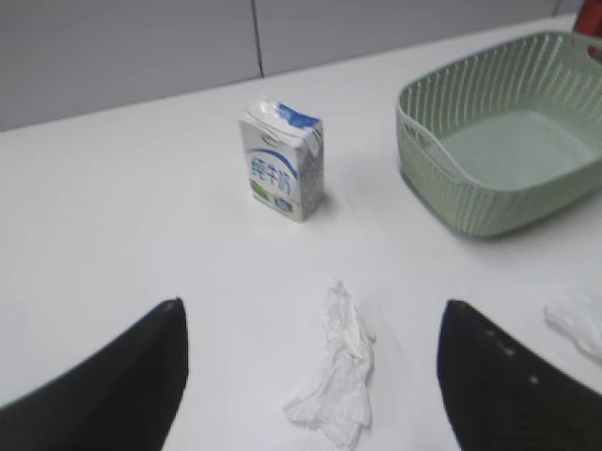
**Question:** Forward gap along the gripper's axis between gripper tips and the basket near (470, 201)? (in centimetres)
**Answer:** 21.2cm

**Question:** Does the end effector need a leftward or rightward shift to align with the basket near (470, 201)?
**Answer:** right

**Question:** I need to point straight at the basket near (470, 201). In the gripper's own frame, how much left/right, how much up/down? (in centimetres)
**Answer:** right 11.6cm; down 3.7cm

